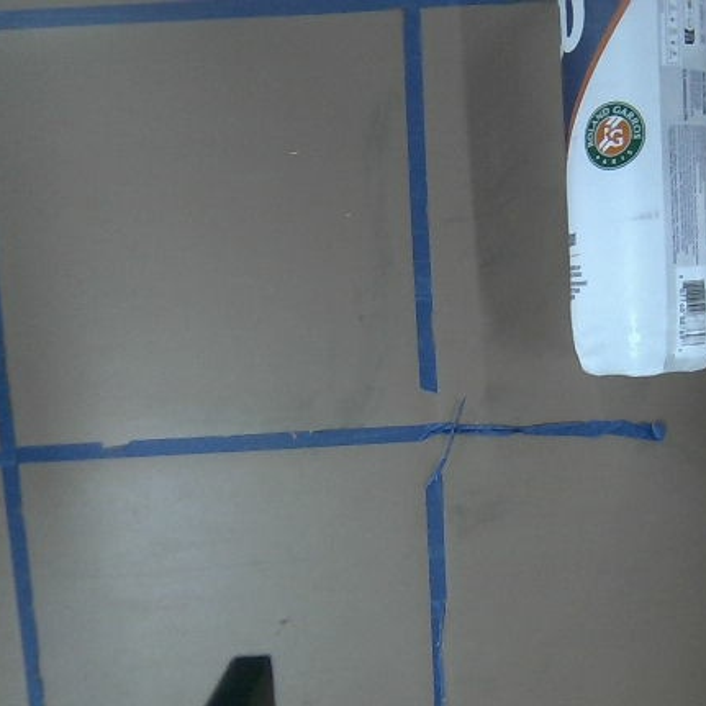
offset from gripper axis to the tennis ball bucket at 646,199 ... 8.1cm right, then 12.9cm up.
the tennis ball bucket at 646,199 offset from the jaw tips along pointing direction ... 21.3cm.
